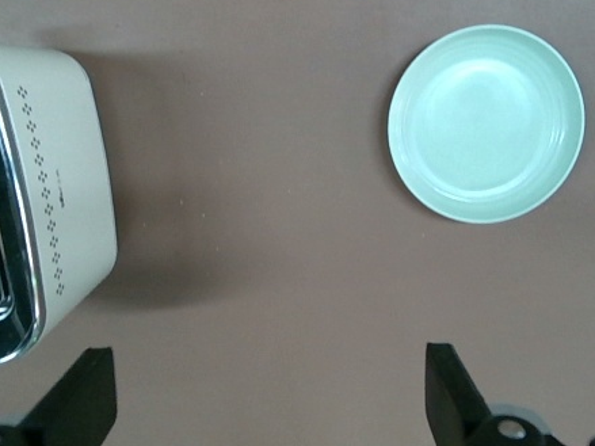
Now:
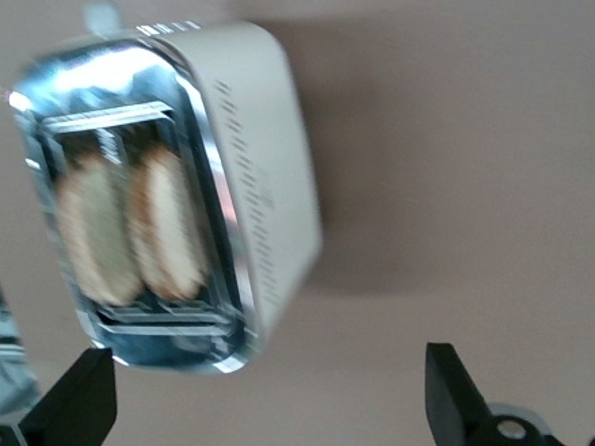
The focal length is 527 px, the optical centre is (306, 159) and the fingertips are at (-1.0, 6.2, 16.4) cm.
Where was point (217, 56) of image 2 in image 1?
[18, 65]
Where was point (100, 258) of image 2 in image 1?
out of view
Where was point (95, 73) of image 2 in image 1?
out of view
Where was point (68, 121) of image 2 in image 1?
out of view
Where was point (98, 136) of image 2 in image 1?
out of view
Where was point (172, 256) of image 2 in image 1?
out of view
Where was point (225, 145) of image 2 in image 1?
[19, 141]
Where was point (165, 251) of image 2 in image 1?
out of view
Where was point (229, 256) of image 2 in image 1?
[14, 243]
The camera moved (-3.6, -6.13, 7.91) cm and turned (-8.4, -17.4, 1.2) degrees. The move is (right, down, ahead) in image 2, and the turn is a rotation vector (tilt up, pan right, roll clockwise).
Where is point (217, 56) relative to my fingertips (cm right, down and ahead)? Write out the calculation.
Same point in image 1: (18, 65)
Lens distortion: small
Without the rotation = (18, 65) rotated by (8.4, 17.4, -1.2) degrees = (193, 1)
Disparity in y = 1 − 56 = -55 px
Pixels from centre = 1 − 159 = -158 px
Depth = (focal length × move down − pixels from centre × move ahead) / disparity = (527 × (-6.13) − (-158) × 7.91) / (-55) = (-3230.51 − (-1249.78)) / (-55) = -1980.73 / (-55) = 36.0 cm
Right of the camera = (x − centre x) × depth / focal length = (217 − 306) × 36.0 / 527 = -6.1 cm
Down from the camera = (y − centre y) × depth / focal length = (56 − 159) × 36.0 / 527 = -7.0 cm
Offset = (right, down, depth) − fingertips = (-6.1, -7.0, 36.0) − (-1.0, 6.2, 16.4) = (-5.1, -13.2, 19.6) cm
Is that point where the fingertips would close? no
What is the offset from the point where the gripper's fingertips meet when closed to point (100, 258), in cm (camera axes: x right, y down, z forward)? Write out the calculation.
Same point in image 1: out of view, so can't triangulate
Depth by eye ≈ 34.5 cm
Right of the camera = (x − centre x) × depth / focal length = (100 − 306) × 34.5 / 527 = -13.5 cm
Down from the camera = (y − centre y) × depth / focal length = (258 − 159) × 34.5 / 527 = 6.5 cm
Offset = (right, down, depth) − fingertips = (-13.5, 6.5, 34.5) − (-1.0, 6.2, 16.4) = (-12.5, 0.3, 18.1) cm
Is that point where the fingertips would close? no
